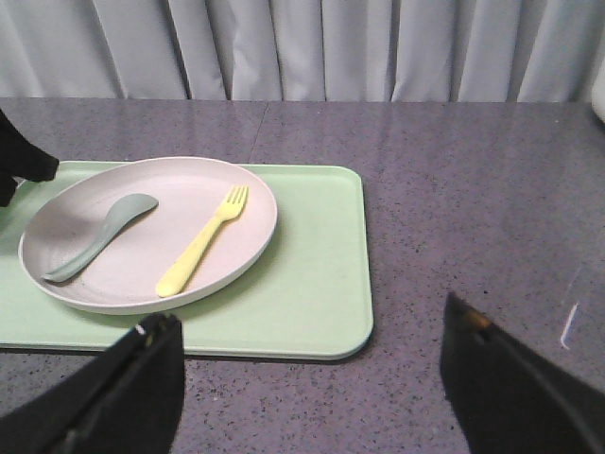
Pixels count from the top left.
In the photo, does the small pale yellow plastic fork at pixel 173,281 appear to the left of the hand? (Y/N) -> Y
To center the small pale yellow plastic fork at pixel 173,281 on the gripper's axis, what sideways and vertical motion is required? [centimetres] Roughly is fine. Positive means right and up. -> -11, -12
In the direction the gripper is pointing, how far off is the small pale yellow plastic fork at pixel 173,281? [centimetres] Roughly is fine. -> 25
